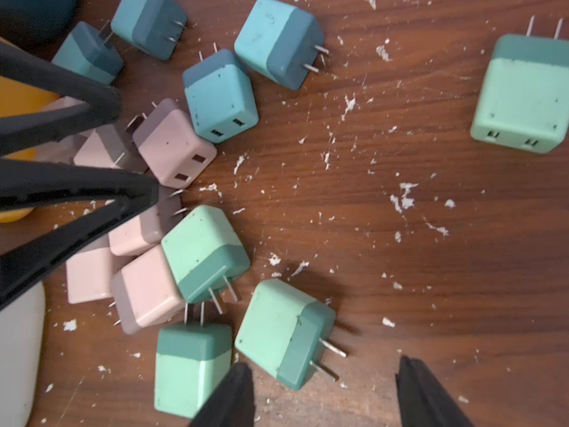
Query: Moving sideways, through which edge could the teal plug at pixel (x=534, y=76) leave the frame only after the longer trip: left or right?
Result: Left.
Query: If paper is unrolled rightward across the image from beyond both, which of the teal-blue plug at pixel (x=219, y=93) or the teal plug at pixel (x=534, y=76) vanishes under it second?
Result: The teal plug.
